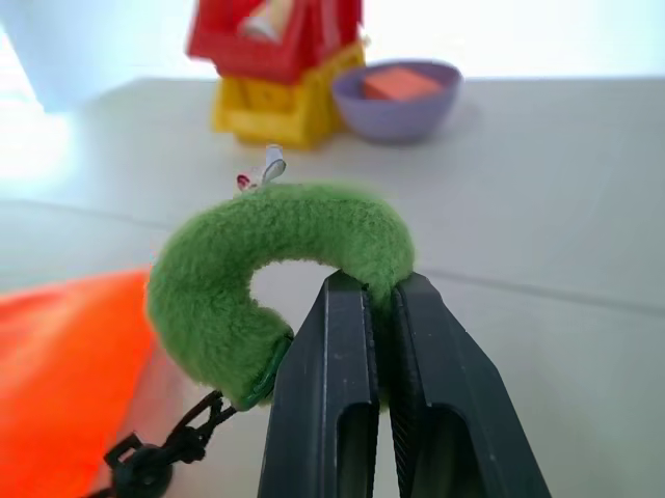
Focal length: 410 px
Prompt: How far does the surface at (x=312, y=216) lie from the point of view of this shot? A rough figure will do.
Response: ~9 cm

Prompt: i need the depth for the surface at (x=212, y=267)
A rough figure will do.
Response: ~8 cm

Prompt: Calculate the distance from the surface at (x=460, y=338) to the surface at (x=151, y=371). A rough figure will do.
Response: ~20 cm

Prompt: Which has the larger distance to the camera, the surface at (x=151, y=371) or the surface at (x=258, y=206)?
Response: The surface at (x=151, y=371)

Prompt: In this picture, how far from the camera is the surface at (x=496, y=386)? A rough figure will do.
Response: ~6 cm

Prompt: how far away is the surface at (x=460, y=338) from the camera in this shot
A rough figure will do.
Response: ~7 cm

